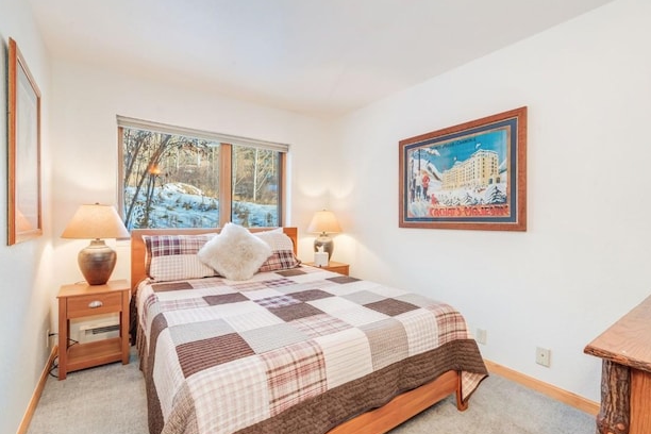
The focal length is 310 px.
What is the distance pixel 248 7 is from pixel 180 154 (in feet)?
5.83

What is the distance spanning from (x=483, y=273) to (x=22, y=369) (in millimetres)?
2965

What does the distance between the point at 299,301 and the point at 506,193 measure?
1.67 meters

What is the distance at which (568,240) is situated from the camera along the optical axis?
2004 mm

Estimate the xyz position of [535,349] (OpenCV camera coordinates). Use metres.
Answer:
(1.44, 0.91, 2.15)

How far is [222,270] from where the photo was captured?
2560 mm

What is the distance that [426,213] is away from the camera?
2.84 meters

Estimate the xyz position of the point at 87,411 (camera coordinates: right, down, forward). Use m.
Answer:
(-1.39, 1.13, 1.79)

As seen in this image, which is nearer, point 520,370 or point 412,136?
point 520,370

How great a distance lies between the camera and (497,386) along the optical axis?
2.15 metres

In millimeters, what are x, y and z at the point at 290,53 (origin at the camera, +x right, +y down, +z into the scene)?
(-267, -1259, 2383)

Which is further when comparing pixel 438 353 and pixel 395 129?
pixel 395 129

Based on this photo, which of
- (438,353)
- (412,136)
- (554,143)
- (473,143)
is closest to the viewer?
(438,353)

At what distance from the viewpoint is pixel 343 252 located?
3864mm

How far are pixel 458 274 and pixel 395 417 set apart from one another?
1392mm

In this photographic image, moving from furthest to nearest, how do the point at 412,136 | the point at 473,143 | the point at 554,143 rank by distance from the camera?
the point at 412,136, the point at 473,143, the point at 554,143

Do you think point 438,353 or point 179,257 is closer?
point 438,353

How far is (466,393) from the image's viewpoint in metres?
1.84

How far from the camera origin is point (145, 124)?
2889mm

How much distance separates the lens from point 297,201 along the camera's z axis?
12.4 ft

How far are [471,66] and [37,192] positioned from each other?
10.6 ft

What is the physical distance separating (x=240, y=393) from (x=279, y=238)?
2.08 m

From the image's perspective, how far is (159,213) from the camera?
10.1 feet
